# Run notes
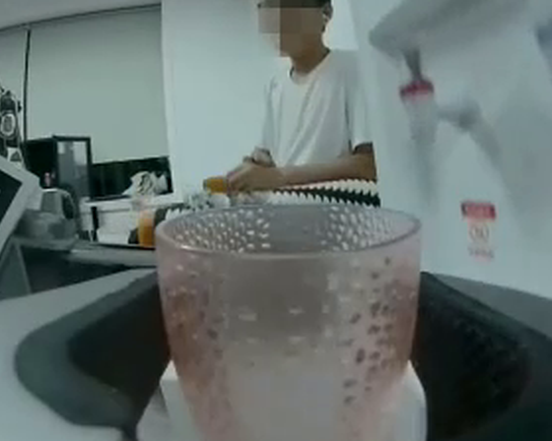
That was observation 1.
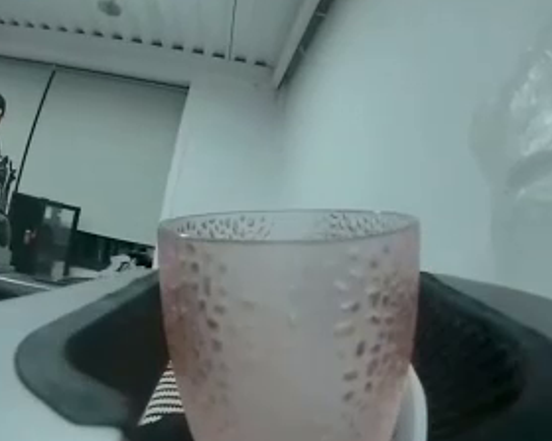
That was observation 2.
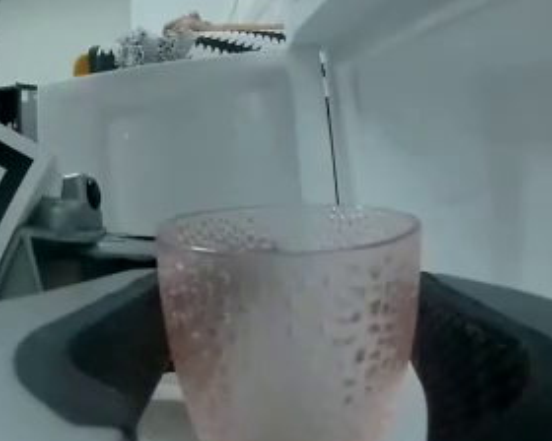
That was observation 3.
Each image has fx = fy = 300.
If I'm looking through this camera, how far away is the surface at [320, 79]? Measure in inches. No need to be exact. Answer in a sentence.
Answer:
I'd say 9 inches.
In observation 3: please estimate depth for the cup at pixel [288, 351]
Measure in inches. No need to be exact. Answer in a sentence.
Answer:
The camera is 3 inches from the cup at pixel [288, 351].
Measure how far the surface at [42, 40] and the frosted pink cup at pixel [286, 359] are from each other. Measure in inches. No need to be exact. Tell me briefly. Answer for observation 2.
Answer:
Straight line: 165 inches.
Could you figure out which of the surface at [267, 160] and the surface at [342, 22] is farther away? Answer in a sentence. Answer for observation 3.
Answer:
It would be the surface at [267, 160].
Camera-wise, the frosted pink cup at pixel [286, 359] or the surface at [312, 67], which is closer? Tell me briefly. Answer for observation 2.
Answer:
The frosted pink cup at pixel [286, 359].
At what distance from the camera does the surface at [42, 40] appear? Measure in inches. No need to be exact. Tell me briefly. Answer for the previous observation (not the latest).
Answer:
101 inches from the camera.
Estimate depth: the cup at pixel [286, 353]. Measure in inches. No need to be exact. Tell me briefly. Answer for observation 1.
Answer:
3 inches from the camera.
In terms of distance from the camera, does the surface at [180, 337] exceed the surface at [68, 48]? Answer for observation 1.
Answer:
No.
